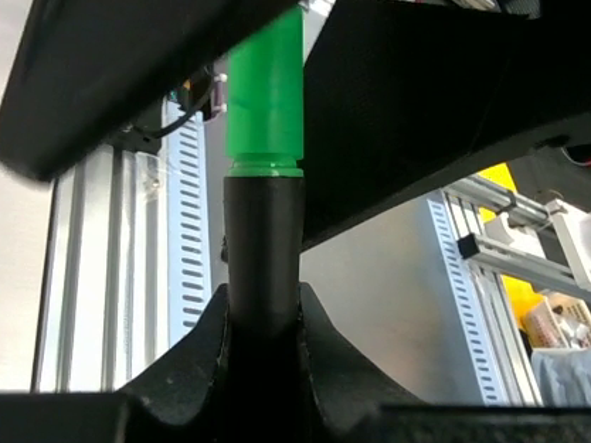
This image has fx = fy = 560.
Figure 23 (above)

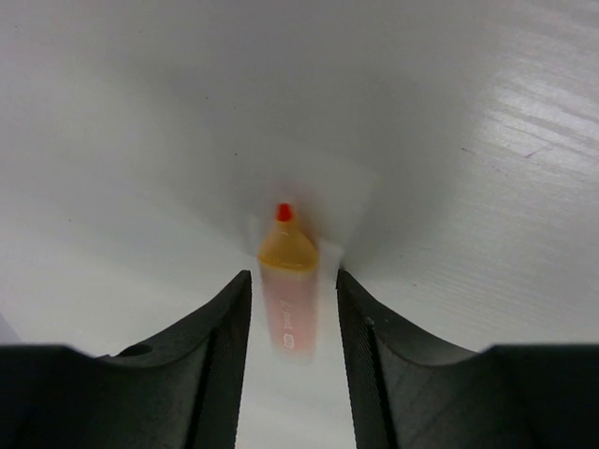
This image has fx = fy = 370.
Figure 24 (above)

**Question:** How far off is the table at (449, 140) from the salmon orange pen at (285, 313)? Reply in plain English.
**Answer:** Roughly 3.9 inches.

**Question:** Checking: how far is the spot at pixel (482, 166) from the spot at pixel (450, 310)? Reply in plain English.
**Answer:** Around 2.6 inches.

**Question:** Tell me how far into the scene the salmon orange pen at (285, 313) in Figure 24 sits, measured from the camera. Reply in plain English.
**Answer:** Close to 6.3 inches.

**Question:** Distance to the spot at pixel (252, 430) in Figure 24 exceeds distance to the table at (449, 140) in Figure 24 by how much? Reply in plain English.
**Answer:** Around 9.6 inches deeper.

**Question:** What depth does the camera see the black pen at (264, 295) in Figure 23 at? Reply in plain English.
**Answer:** Roughly 4.2 inches from the viewpoint.

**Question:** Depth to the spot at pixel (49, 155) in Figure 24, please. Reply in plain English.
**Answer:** Depth: 6.1 inches.

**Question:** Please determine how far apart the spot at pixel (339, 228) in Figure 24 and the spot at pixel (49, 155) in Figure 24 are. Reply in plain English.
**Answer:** Straight line: 5.0 inches.

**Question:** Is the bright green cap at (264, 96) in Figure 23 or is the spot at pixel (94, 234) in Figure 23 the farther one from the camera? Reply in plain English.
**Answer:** The spot at pixel (94, 234) in Figure 23, by depth.

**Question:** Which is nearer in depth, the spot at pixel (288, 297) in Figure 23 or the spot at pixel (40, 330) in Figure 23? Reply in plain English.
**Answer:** That's the spot at pixel (288, 297) in Figure 23.

